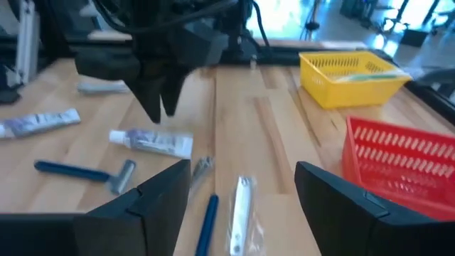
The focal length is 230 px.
Side of the blue handle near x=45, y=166 the gripper is on (as seen in the image): right
The way the blue handle must go, vertically in the frame, to land at the small toothpaste tube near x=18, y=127 is up.
